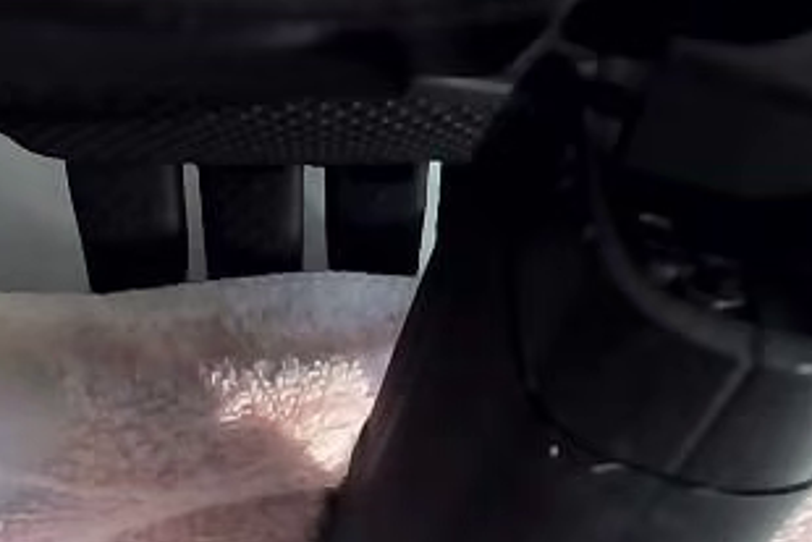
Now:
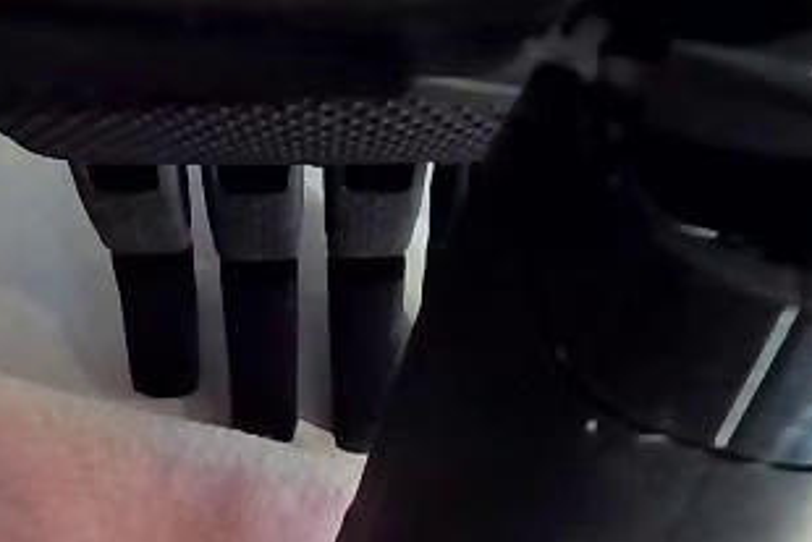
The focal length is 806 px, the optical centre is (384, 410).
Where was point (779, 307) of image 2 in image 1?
on the gripper
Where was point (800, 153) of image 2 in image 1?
on the gripper
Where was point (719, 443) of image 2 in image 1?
on the gripper
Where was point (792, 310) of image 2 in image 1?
on the gripper
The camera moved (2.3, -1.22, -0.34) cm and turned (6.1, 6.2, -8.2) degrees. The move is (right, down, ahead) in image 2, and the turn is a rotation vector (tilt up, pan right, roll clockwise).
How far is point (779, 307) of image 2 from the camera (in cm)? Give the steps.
Match in image 1: it moves with the camera, so can't triangulate
Estimated depth: about 4.8 cm
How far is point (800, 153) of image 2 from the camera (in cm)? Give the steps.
Match in image 1: it moves with the camera, so can't triangulate
Estimated depth: about 5.3 cm
